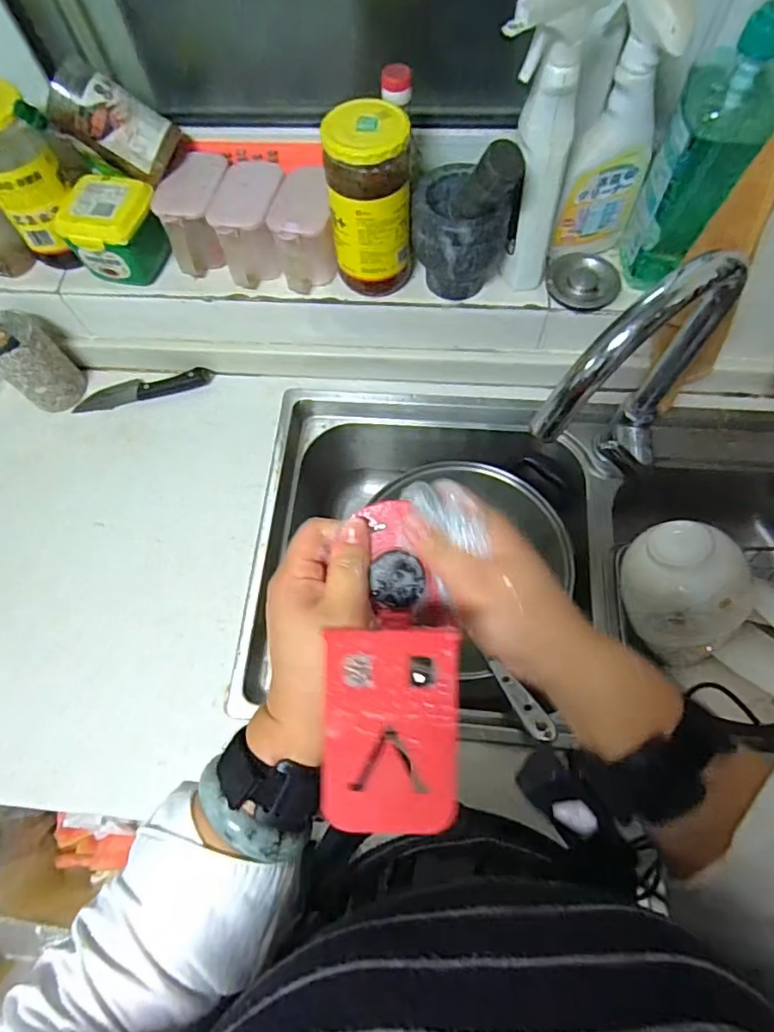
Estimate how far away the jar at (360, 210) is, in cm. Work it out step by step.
Opposite edges: (366, 98), (365, 294)
Real size: about 20.6 cm
Size in pixels = sqrt((366 - 365)^2 + (294 - 98)^2) = 196 px
Focal length: about 550 px
Depth = focal length * real size / size in pixels = 550 * 20.6 / 196 = 57.8 cm
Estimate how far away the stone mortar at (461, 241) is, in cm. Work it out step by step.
Opposite edges: (461, 164), (461, 302)
Real size: about 15.1 cm
Size in pixels = 302 - 164 = 138 px
Depth = focal length * real size / size in pixels = 550 * 15.1 / 138 = 60.2 cm
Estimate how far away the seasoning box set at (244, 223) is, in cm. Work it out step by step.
Opposite edges: (152, 207), (329, 208)
Real size: about 20.7 cm
Size in pixels = sqrt((329 - 152)^2 + (208 - 207)^2) = 177 px
Depth = focal length * real size / size in pixels = 550 * 20.7 / 177 = 64.3 cm
